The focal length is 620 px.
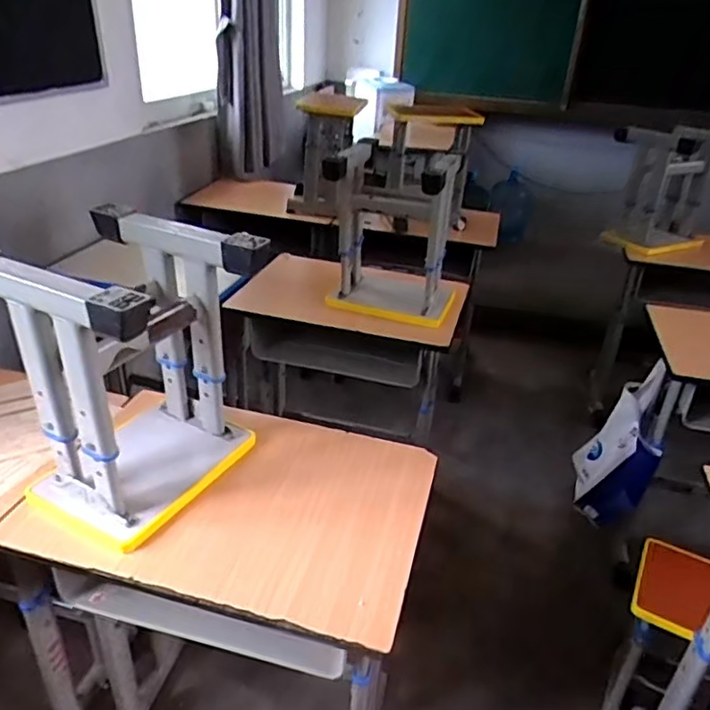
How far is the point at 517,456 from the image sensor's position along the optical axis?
219.8 cm

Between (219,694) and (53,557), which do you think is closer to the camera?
(53,557)

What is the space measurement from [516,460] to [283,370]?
0.89 metres

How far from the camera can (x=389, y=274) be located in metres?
1.94

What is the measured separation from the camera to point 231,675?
1.46 meters

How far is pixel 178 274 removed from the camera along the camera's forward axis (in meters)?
1.04

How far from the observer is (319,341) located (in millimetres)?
1756

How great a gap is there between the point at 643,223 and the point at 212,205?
1.68 m

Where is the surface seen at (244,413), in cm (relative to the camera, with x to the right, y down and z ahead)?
(-21.9, 11.6, 122.4)

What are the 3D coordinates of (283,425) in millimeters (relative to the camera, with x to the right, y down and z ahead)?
(-141, 139, 1221)

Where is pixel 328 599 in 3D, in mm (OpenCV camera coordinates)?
(-38, 351, 883)

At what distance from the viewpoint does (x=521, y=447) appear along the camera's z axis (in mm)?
2226

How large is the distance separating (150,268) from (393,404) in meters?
1.16

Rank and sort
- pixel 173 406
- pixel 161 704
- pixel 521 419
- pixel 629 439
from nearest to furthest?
pixel 173 406 < pixel 161 704 < pixel 629 439 < pixel 521 419

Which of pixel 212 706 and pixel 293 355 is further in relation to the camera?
pixel 293 355

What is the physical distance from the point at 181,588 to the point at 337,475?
32.4cm

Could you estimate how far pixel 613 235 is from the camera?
2340 millimetres

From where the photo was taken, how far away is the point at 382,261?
91.04 inches

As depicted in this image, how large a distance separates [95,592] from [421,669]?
0.86 metres

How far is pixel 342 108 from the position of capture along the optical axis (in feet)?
8.11

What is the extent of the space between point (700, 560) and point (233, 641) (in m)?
1.00

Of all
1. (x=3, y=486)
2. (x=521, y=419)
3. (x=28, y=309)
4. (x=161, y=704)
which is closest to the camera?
(x=28, y=309)

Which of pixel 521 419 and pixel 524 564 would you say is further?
pixel 521 419
